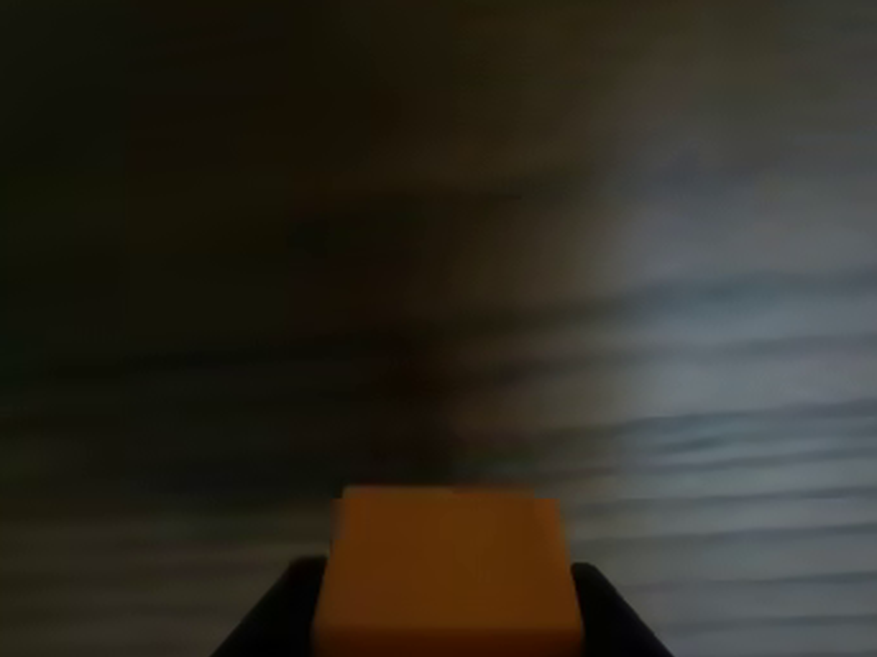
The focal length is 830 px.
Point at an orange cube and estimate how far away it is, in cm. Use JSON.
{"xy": [448, 625], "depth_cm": 8.2}
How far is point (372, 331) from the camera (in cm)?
12.2
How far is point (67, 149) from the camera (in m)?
0.12
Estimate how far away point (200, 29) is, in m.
0.11
